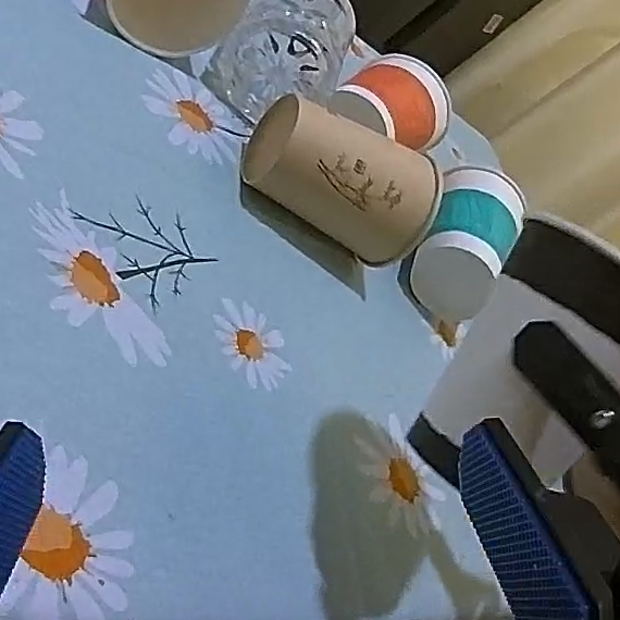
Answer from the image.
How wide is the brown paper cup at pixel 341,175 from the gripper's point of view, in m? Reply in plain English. The width across the brown paper cup at pixel 341,175 works out to 0.057m.
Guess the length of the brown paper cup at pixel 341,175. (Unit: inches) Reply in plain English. The object referred to as the brown paper cup at pixel 341,175 is roughly 4.0in long.
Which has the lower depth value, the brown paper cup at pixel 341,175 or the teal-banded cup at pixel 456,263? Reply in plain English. Of the brown paper cup at pixel 341,175 and the teal-banded cup at pixel 456,263, the camera is closer to the brown paper cup.
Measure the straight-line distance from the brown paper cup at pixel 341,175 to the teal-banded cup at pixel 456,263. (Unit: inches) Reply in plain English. The actual distance between the brown paper cup at pixel 341,175 and the teal-banded cup at pixel 456,263 is close to 4.3in.
